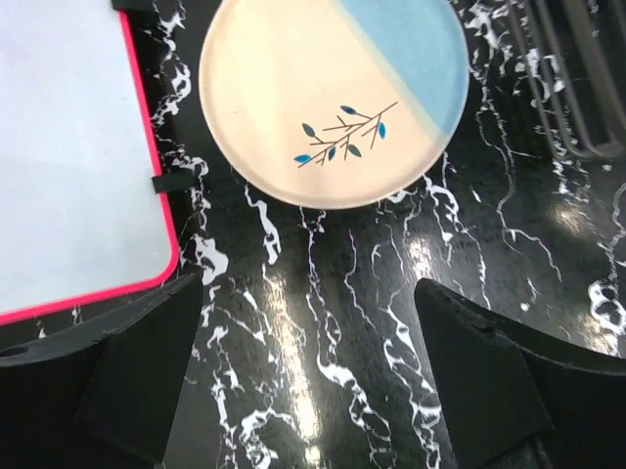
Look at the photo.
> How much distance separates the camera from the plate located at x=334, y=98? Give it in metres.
0.300m
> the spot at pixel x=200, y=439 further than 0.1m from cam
yes
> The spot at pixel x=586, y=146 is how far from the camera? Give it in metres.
0.295m
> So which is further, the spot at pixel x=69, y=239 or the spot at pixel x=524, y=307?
the spot at pixel x=524, y=307
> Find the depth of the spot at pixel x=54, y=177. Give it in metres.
0.255m
